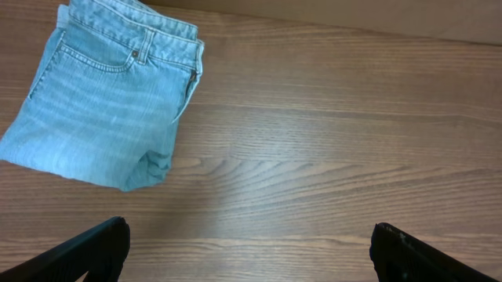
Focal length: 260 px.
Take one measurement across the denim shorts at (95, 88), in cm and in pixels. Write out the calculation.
True size: about 21.5 cm
Endpoints: (38, 69), (179, 117)
Apparent size = sqrt((179 - 38)^2 + (117 - 69)^2) = 149 px
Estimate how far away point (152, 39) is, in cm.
35.5
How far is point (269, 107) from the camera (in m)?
0.436
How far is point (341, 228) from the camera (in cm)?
42.8
